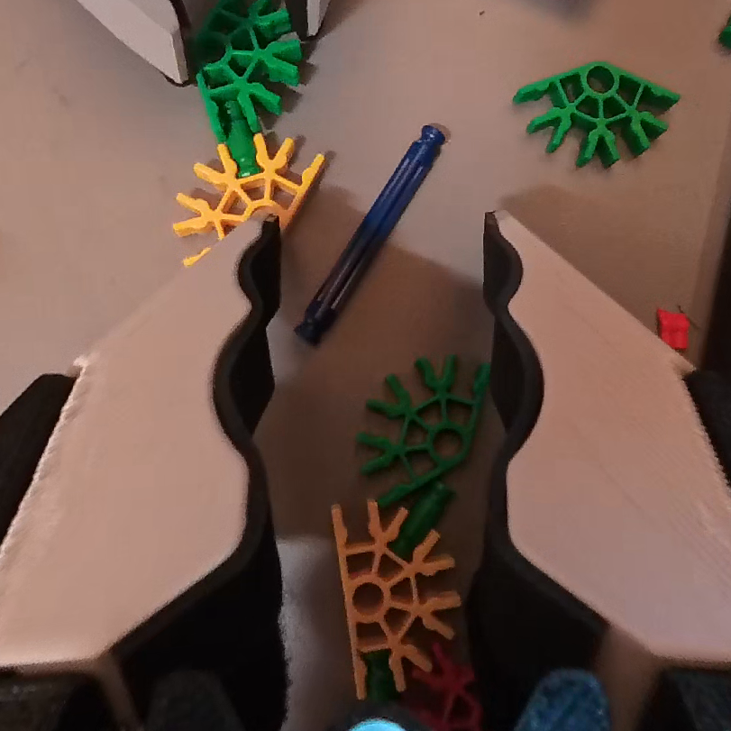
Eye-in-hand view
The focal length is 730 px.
Point <356, 181> sits 0.161 m from the camera.
Point <330, 146> sits 0.161 m from the camera.
The actual distance between point <478, 221> and point <262, 424> is close to 0.066 m.
